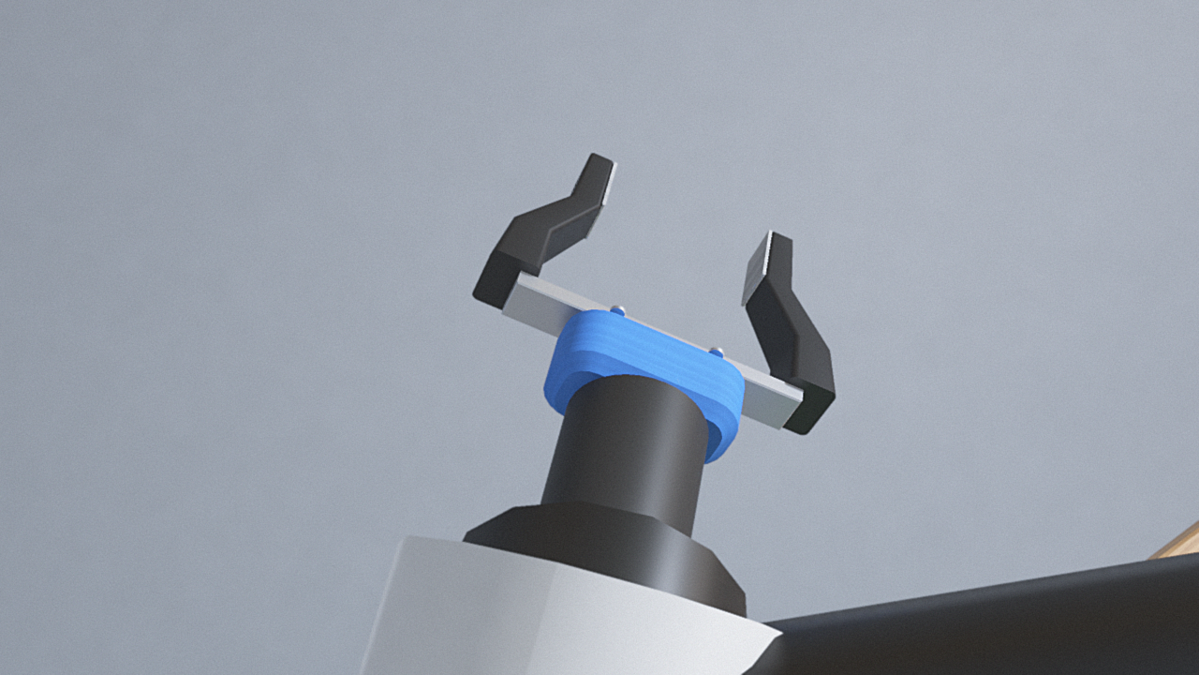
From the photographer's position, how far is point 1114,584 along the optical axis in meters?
0.305

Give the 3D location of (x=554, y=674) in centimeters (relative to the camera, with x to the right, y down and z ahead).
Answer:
(-0.9, 7.0, 30.6)

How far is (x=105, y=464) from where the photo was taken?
1.666 m

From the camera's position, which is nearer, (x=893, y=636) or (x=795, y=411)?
(x=893, y=636)

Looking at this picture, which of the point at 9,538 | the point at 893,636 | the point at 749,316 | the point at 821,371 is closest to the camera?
the point at 893,636

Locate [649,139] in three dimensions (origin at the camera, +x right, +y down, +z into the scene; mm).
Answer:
(61, -239, 1770)

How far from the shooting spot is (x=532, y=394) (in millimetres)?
1687

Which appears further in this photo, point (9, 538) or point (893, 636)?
point (9, 538)

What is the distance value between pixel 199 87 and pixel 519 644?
159.5cm

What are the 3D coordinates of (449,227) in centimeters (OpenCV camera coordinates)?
(-17.8, -13.1, 174.0)

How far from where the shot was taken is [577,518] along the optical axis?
36.6cm

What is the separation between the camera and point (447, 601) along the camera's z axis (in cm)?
32.0

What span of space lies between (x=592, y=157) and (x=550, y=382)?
0.098m

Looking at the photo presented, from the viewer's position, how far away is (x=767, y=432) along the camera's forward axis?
1.676 metres

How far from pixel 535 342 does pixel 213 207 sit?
42.0cm

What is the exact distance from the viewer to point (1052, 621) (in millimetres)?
301

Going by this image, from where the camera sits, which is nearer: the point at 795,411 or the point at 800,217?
the point at 795,411

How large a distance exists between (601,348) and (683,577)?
0.096 meters

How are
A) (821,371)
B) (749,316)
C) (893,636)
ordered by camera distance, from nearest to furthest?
(893,636) < (821,371) < (749,316)

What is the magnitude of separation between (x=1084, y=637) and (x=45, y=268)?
1.623 m

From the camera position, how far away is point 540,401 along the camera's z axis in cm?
168.5

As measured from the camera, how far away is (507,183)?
5.758 feet

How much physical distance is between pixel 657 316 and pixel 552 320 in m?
1.251
